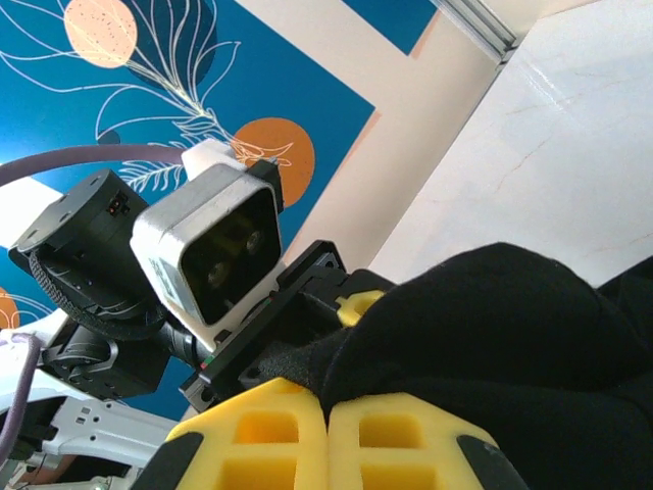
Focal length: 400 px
farther item, the point at (533, 134) vs the point at (443, 337): The point at (533, 134)
camera depth of the point at (112, 195): 18.5 cm
camera range to the point at (138, 462): 44.2 cm
camera range to the point at (67, 349): 25.3 cm
nearer of the point at (331, 197) and the point at (630, 298): The point at (630, 298)
Euclidean distance the point at (331, 197) to the point at (67, 349): 56.0 cm
straight-line distance the point at (533, 134) to the point at (138, 462): 63.1 cm
